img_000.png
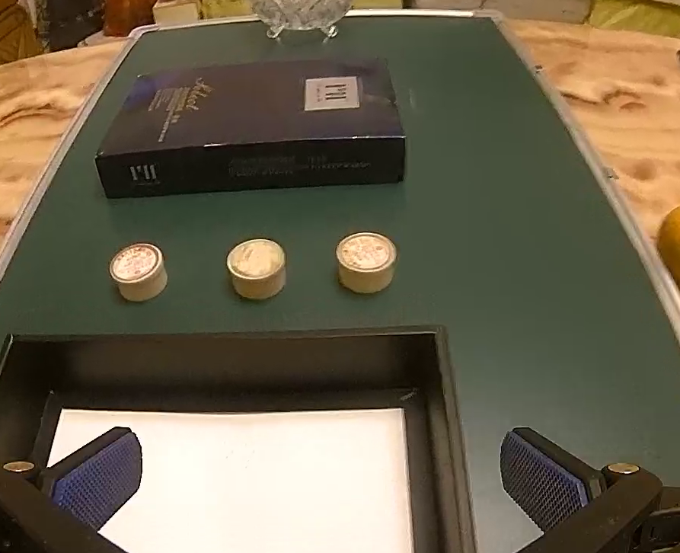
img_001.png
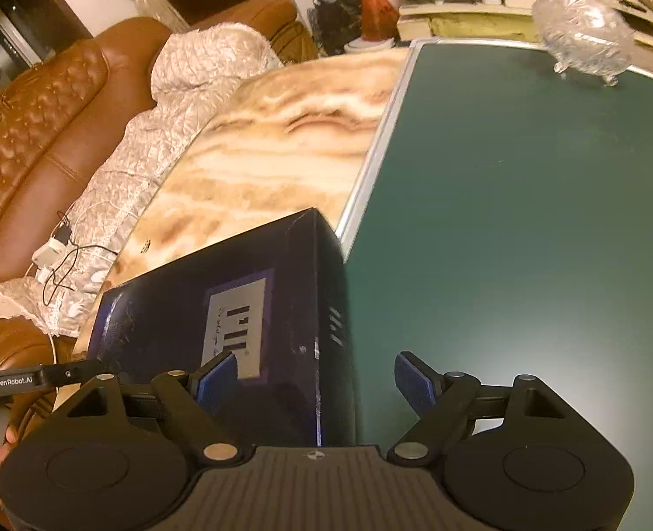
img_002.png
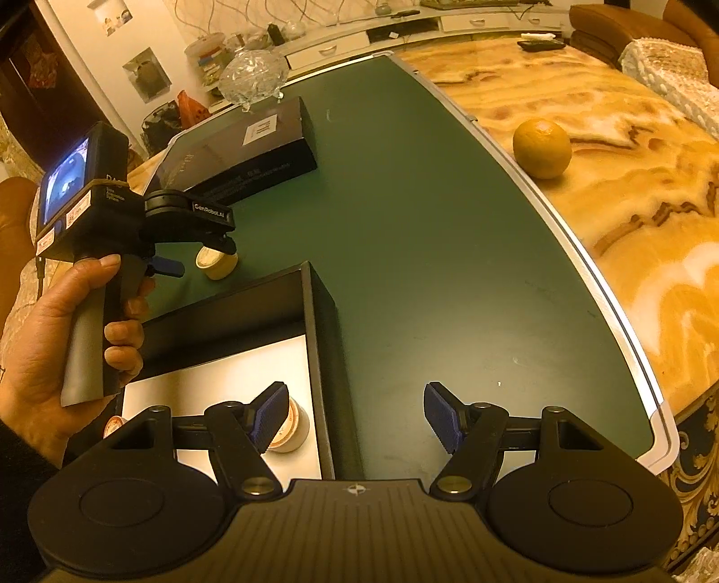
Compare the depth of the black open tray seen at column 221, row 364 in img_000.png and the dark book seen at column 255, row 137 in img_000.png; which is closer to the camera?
the black open tray
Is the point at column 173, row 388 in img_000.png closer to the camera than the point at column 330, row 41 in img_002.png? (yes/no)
yes
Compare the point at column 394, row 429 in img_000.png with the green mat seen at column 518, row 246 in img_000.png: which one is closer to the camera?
the point at column 394, row 429 in img_000.png
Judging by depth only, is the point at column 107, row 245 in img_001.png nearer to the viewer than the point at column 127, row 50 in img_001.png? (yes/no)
yes
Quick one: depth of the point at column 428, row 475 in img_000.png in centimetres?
about 30.8 cm
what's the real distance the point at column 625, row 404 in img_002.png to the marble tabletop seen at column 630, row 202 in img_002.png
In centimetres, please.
about 22.8 cm
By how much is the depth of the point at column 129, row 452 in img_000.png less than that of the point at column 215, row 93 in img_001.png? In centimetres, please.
78.9 cm
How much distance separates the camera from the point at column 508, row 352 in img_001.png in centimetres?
about 18.2 cm
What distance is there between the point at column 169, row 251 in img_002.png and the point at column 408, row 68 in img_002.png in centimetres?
about 53.0 cm
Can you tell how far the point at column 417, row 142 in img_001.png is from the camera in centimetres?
about 30.7 cm
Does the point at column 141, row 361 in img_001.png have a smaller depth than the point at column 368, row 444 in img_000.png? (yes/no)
yes
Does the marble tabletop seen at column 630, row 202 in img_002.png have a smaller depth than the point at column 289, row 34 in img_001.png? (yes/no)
yes
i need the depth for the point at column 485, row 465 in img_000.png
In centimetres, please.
about 31.6 cm
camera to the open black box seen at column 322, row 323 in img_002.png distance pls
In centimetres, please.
about 21.1 cm
